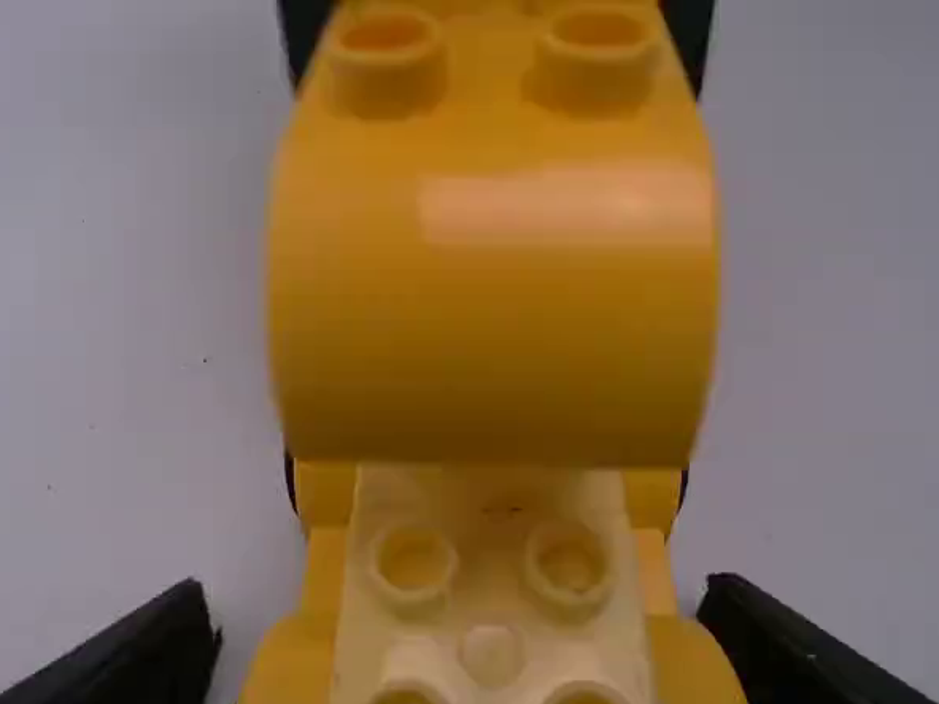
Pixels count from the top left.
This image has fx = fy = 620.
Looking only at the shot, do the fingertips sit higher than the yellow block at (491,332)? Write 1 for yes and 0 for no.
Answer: 0
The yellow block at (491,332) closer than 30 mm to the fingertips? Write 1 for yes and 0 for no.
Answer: 0
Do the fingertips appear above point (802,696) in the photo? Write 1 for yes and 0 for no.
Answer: 1
